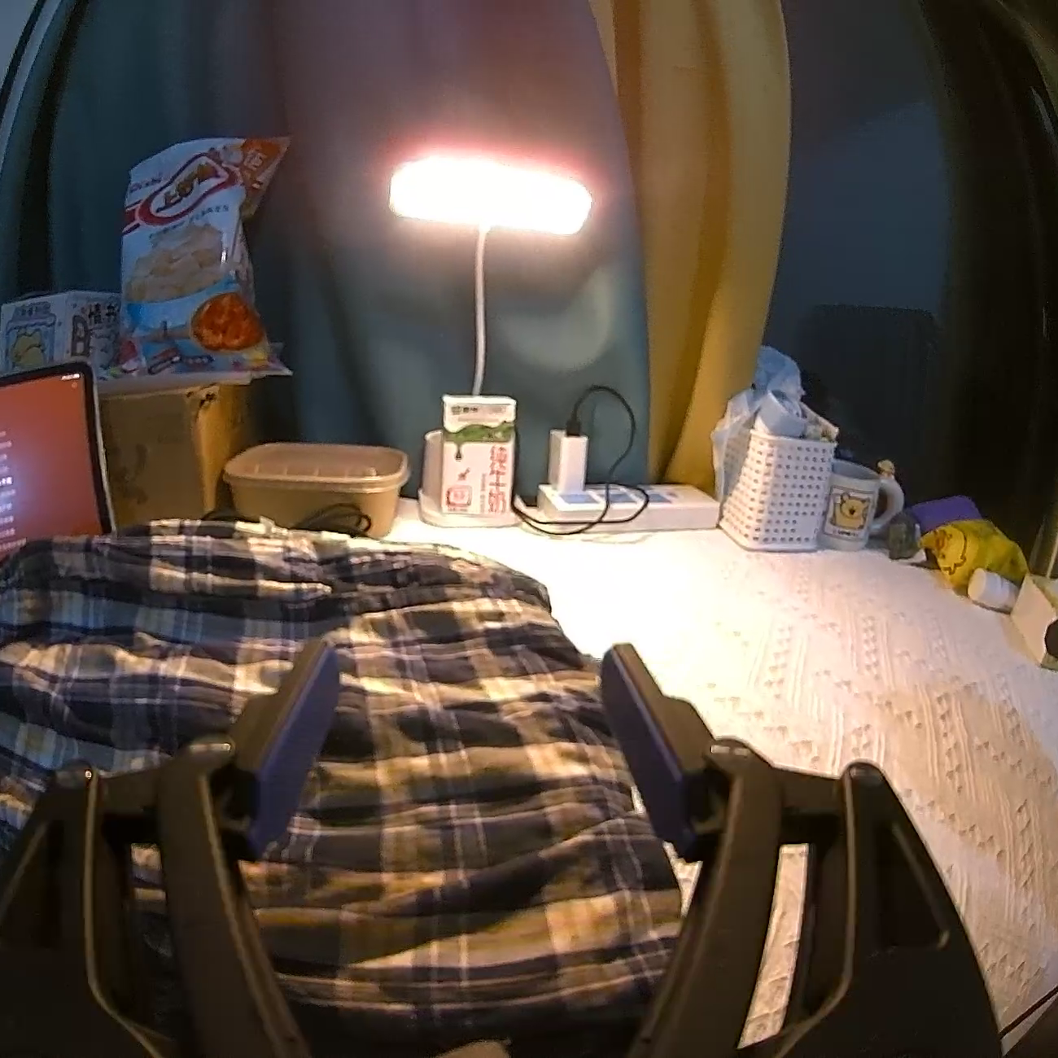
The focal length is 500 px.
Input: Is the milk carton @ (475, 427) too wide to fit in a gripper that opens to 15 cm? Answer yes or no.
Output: no
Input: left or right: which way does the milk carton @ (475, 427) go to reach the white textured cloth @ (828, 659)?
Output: right
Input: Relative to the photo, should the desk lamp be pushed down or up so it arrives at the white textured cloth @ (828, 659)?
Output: down
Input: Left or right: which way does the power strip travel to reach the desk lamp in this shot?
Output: left
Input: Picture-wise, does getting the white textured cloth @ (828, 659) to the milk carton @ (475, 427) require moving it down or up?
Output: up
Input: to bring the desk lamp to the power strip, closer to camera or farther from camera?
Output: farther
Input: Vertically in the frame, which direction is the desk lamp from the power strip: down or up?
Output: up
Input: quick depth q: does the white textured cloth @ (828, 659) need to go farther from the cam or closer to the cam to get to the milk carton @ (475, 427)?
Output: farther
